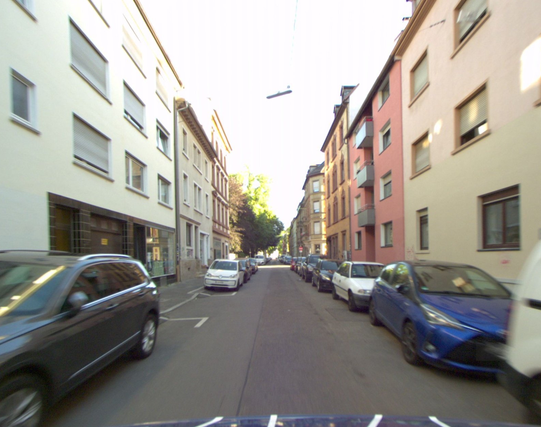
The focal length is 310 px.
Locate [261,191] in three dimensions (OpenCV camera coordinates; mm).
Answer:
(-1920, -4489, 69714)

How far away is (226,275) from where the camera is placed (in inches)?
562

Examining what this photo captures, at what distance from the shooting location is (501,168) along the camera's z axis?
8.61m

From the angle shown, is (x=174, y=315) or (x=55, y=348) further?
(x=174, y=315)

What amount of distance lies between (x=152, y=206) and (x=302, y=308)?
8.98 meters

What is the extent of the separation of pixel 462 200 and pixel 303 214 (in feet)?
186

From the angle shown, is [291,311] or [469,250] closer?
[291,311]

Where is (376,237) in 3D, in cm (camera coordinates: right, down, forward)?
(650, 150, 1900)

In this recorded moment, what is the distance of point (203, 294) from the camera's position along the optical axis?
13.6 meters

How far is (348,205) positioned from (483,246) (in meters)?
17.7

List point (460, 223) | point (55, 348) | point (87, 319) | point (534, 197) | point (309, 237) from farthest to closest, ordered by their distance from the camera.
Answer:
point (309, 237) → point (460, 223) → point (534, 197) → point (87, 319) → point (55, 348)

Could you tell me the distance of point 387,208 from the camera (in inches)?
679

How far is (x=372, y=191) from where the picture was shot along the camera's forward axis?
2161 cm

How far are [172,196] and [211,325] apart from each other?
1151 centimetres

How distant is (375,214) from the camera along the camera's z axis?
19.2 meters

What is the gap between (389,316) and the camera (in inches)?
199

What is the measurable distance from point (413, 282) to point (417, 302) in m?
0.83

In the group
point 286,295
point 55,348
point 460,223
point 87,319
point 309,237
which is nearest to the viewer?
point 55,348

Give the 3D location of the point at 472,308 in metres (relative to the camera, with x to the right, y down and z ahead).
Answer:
(2.76, 1.30, 4.06)

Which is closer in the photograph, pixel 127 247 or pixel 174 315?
pixel 174 315

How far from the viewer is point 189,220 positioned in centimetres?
2046

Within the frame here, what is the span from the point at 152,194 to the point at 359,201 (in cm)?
1534

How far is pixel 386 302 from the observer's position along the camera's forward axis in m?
5.34
